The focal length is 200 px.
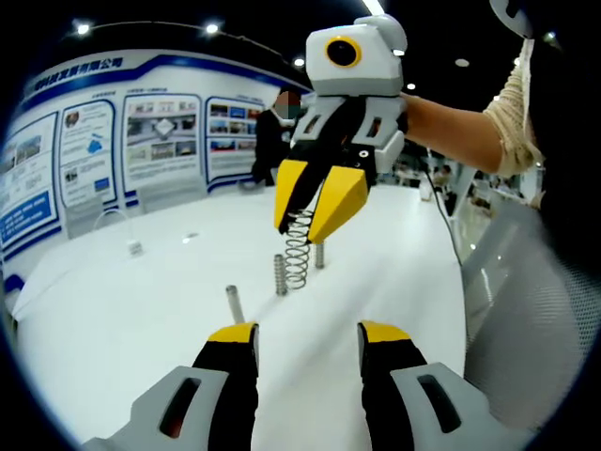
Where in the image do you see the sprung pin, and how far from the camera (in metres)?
(280, 276), 0.248 metres

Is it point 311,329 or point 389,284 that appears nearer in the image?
point 311,329

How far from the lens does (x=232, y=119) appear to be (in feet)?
6.98

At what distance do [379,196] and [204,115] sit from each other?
2.12 metres

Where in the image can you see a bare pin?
(234, 302)

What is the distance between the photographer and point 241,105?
2154mm

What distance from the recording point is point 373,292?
25.9 centimetres

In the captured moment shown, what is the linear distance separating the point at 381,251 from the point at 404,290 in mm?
136

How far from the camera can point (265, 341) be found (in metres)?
0.18

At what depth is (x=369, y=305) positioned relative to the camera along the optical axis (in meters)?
0.23

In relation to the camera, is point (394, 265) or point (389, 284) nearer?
point (389, 284)

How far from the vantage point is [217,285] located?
27.5 centimetres

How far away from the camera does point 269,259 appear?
0.36m

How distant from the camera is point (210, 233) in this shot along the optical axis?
19.29 inches

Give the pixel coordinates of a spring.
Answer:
[300, 260]

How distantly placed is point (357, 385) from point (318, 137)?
0.20 metres

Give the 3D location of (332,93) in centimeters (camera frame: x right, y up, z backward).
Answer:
(2.5, 11.9, -14.1)

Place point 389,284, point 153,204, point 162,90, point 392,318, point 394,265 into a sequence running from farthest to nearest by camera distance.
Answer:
point 162,90 > point 153,204 > point 394,265 > point 389,284 > point 392,318

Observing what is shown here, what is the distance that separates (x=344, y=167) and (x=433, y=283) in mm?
267

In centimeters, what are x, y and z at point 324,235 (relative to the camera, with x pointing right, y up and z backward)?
(1.1, -0.2, -11.1)
